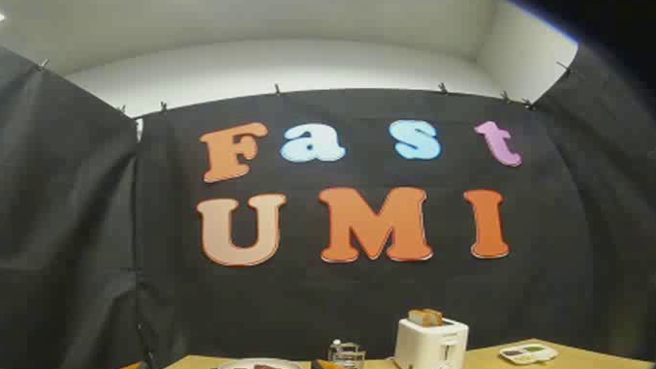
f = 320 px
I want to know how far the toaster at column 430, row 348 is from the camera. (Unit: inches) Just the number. 21.8
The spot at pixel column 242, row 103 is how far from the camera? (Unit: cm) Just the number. 124.0
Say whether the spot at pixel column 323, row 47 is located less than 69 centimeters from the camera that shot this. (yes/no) no
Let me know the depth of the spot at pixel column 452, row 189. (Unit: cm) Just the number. 101.8
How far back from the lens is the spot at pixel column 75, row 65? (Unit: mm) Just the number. 1759
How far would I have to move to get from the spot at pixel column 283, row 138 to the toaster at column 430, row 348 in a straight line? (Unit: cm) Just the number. 90.4
